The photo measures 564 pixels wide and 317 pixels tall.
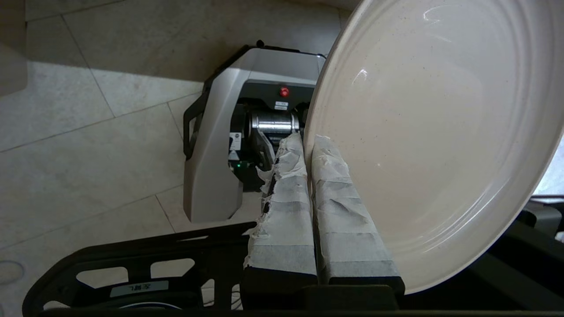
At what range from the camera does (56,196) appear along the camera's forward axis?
1030 millimetres

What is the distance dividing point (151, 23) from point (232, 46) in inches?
10.53

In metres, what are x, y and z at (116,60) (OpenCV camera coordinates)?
(-0.537, -0.334, 0.925)

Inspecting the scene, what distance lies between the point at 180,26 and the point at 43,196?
0.776 meters

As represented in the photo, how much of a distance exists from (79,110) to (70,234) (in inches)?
19.63

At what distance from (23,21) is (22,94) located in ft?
0.723

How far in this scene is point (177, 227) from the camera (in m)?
1.229

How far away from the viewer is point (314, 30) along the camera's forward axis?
1.084 m

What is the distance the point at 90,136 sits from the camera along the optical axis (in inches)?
38.89

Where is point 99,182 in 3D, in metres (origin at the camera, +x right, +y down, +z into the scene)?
(-0.675, 0.072, 1.058)

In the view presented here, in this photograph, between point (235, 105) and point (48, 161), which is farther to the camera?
point (48, 161)

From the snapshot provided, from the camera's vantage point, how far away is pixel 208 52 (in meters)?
1.002

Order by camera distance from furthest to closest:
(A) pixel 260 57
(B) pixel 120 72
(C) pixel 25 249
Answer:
(C) pixel 25 249 → (B) pixel 120 72 → (A) pixel 260 57

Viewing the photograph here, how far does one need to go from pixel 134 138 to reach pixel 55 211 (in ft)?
1.330

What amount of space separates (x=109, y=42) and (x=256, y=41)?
0.480 metres

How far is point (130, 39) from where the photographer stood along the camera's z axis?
3.002ft

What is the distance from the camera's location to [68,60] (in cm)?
88.5

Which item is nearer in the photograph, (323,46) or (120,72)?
(120,72)

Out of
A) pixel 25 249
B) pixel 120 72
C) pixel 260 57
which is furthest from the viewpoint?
pixel 25 249

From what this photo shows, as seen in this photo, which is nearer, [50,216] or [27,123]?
[27,123]

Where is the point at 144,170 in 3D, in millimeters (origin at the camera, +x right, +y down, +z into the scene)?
(-521, 25, 1092)

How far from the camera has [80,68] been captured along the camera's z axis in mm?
902

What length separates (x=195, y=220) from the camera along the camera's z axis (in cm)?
98.8
